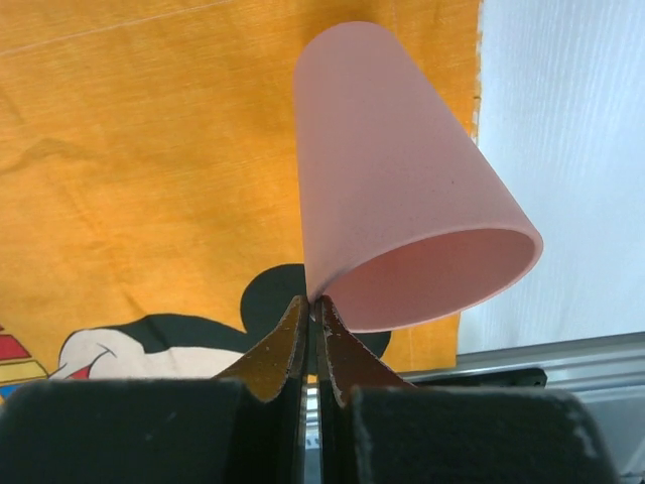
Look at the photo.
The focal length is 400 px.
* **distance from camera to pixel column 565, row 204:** 0.302 m.
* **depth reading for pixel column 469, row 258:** 0.173 m.
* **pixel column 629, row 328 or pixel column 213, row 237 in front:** Pixel column 213, row 237.
